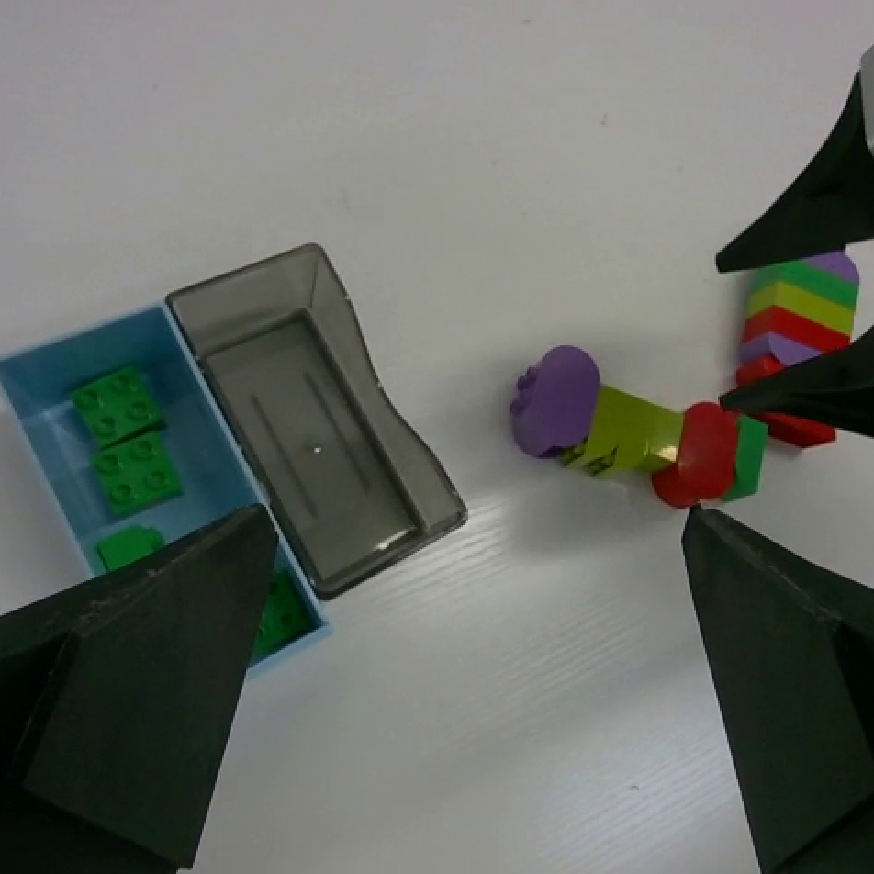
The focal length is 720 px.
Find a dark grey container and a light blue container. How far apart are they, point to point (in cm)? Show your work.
Dark grey container: at (309, 425), depth ≈ 39.7 cm
Light blue container: at (43, 406), depth ≈ 34.7 cm
Gap in the image plane ≈ 11.7 cm
Depth gap = 39.7 - 34.7 = 5.0 cm
Straight-line distance = sqrt(gap in the image plane^2 + depth gap^2) = sqrt(11.7^2 + 5.0^2) = 12.7 cm
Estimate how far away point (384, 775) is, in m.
0.360
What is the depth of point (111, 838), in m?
0.090
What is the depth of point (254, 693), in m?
0.353
